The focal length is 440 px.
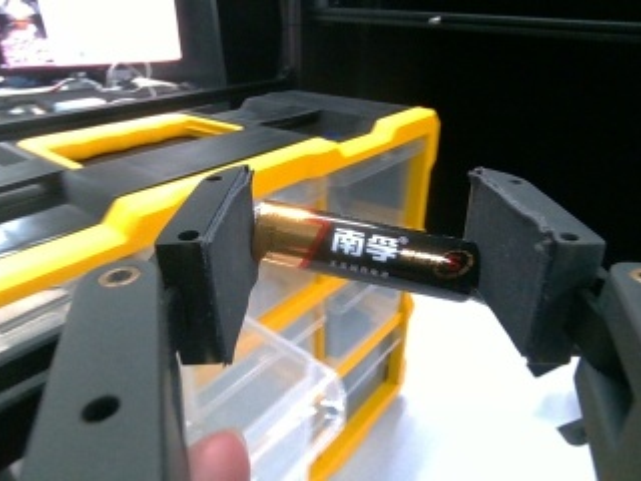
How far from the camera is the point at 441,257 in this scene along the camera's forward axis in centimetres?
11.3

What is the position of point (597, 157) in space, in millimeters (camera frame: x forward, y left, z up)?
(1063, -700, 210)

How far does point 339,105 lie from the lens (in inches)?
13.80

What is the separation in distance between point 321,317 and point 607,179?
1071mm

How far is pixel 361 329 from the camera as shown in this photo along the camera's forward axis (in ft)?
1.239

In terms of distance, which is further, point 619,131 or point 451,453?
point 619,131

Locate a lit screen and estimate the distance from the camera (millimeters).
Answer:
[101,31], 1521 millimeters

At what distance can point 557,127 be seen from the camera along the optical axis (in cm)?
110.0

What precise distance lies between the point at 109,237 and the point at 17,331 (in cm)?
4.4

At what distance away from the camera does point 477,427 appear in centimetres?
45.0

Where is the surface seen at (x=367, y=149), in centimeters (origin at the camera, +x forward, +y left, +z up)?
(27.9, -3.0, 5.9)

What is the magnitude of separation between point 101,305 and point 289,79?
1.527 meters

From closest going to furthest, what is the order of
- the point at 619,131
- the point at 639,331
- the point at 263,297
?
the point at 639,331, the point at 263,297, the point at 619,131

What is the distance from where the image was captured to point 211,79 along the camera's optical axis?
1.652m

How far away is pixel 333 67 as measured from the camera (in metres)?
1.468

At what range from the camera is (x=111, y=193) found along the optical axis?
0.182 m

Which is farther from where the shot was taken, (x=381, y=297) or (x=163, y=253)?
(x=381, y=297)

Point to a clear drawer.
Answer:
(287, 391)

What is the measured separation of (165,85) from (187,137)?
1.496 m
